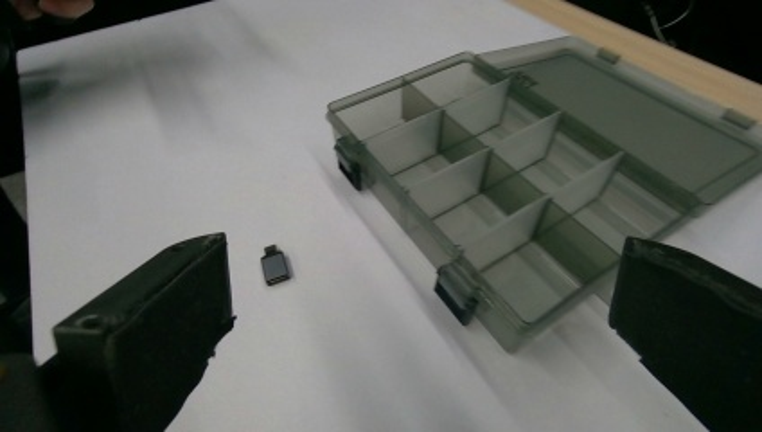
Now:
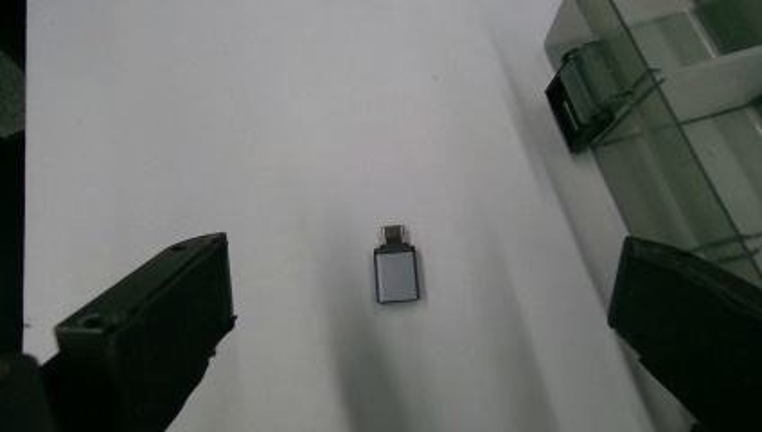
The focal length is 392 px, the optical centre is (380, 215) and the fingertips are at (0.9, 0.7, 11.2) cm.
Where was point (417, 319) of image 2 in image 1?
[291, 287]
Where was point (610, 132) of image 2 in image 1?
[363, 173]
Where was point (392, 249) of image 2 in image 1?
[270, 255]
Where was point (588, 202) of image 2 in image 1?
[373, 212]
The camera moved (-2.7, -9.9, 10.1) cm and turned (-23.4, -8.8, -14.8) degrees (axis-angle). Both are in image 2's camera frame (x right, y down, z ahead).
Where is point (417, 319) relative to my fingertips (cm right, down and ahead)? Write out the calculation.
In image 1: (291, 287)
Lens distortion: small
Corrected for the turn = (291, 287) rotated by (23.4, 8.8, 14.8) degrees = (357, 109)
Disparity in y = 109 - 319 = -210 px
Pixels from centre = 109 - 215 = -106 px
Depth = (focal length * move down - pixels from centre * move ahead) / disparity = (392 * (-9.9) - (-106) * 10.1) / (-210) = (-3880.8 - (-1070.6)) / (-210) = -2810.2 / (-210) = 13.4 cm
Right of the camera = (x - centre x) * depth / focal length = (417 - 380) * 13.4 / 392 = 1.3 cm
Down from the camera = (y - centre y) * depth / focal length = (319 - 215) * 13.4 / 392 = 3.6 cm
Offset = (right, down, depth) - fingertips = (1.3, 3.6, 13.4) - (0.9, 0.7, 11.2) = (0.4, 2.9, 2.2) cm
Would the fingertips close on that exact spot? no
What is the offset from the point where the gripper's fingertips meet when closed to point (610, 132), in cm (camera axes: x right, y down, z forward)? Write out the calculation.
In image 1: (363, 173)
Lens distortion: small
Corrected for the turn = (363, 173) rotated by (23.4, 8.8, 14.8) degrees = (462, -1)
Disparity in x = 462 - 610 = -148 px
Pixels from centre = 462 - 380 = 82 px
Depth = (focal length * move right - pixels from centre * move ahead) / disparity = (392 * (-2.7) - 82 * 10.1) / (-148) = (-1058.4 - 828.2) / (-148) = -1886.6 / (-148) = 12.7 cm
Right of the camera = (x - centre x) * depth / focal length = (610 - 380) * 12.7 / 392 = 7.5 cm
Down from the camera = (y - centre y) * depth / focal length = (132 - 215) * 12.7 / 392 = -2.7 cm
Offset = (right, down, depth) - fingertips = (7.5, -2.7, 12.7) - (0.9, 0.7, 11.2) = (6.6, -3.4, 1.5) cm
Would the fingertips close on that exact spot? no
